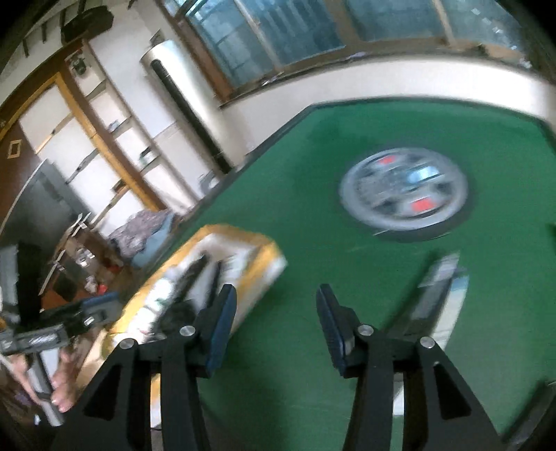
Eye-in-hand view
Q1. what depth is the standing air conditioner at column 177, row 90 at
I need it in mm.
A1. Looks like 1312 millimetres.

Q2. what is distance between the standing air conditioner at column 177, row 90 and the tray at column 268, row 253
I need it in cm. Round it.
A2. approx 178 centimetres

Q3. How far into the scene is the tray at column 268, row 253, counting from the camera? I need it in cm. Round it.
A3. Approximately 25 centimetres.

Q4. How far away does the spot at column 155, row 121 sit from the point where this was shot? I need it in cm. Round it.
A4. I'd say 162 centimetres.

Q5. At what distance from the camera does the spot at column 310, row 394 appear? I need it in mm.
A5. Looks like 153 millimetres.

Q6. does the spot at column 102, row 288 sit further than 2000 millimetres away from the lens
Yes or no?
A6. no

